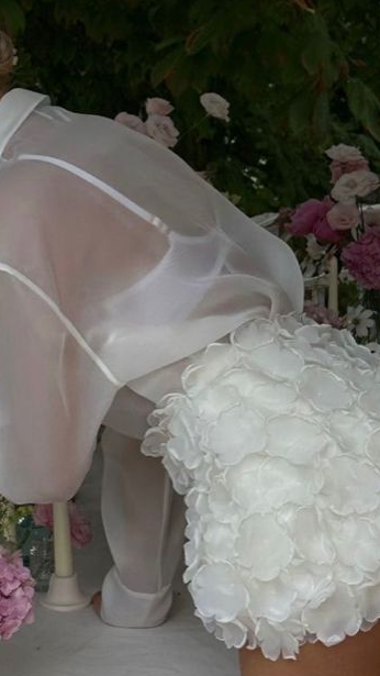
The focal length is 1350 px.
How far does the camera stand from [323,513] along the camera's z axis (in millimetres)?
1380

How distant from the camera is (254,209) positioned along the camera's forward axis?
3503mm

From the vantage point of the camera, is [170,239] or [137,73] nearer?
[170,239]

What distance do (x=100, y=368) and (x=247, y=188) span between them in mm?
2177

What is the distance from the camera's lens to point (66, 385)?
56.9 inches

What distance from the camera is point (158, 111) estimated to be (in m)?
2.39

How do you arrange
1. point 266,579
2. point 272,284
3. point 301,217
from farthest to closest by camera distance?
point 301,217 → point 272,284 → point 266,579

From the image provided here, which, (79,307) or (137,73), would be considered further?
(137,73)

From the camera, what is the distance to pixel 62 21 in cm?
326

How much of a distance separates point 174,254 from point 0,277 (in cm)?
21

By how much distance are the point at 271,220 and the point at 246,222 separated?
3.98 feet

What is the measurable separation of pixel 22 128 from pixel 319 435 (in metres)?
0.49

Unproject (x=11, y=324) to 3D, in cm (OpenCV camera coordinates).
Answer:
(-19, -1, 142)

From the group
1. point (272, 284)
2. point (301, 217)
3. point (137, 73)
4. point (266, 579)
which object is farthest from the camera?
point (137, 73)

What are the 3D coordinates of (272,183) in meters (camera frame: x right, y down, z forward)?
(0.24, -0.44, 3.83)

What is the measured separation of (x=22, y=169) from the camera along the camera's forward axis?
4.79ft

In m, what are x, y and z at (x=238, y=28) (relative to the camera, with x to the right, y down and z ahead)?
(0.10, -0.64, 2.76)

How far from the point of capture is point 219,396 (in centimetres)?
146

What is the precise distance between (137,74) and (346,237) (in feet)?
2.66

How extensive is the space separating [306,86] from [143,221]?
1536 millimetres

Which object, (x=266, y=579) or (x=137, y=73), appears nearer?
(x=266, y=579)

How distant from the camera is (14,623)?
149 cm

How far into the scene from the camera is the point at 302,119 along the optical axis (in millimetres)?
2940
